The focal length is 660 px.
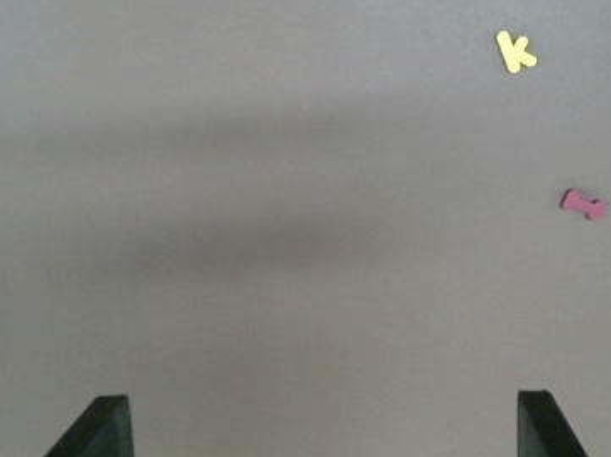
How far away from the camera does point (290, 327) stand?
1.887 ft

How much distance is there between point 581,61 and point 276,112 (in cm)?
24.4

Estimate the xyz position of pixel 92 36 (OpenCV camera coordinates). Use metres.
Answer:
(-0.170, -0.154, 0.527)

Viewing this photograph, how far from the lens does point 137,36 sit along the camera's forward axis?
52.2cm

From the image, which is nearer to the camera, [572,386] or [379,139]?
[379,139]

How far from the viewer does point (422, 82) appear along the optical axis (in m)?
0.50

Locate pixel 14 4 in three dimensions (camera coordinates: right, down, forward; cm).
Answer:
(-23.1, -17.9, 52.7)

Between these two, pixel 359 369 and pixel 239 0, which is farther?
pixel 359 369

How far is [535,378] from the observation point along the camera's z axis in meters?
0.56

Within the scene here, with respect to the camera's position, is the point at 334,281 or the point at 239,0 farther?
the point at 334,281

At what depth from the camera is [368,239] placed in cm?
54.5

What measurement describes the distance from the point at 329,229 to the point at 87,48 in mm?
243

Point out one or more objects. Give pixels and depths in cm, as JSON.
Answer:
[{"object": "yellow letter", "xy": [517, 53], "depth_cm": 48.5}, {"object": "red letter", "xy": [584, 205], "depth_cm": 50.9}]

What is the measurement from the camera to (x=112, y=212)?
1.856ft

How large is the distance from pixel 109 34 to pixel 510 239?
1.193 ft

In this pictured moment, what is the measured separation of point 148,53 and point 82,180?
121 mm

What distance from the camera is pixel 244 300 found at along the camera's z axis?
0.57 m

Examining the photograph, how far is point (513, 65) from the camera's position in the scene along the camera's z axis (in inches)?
19.21
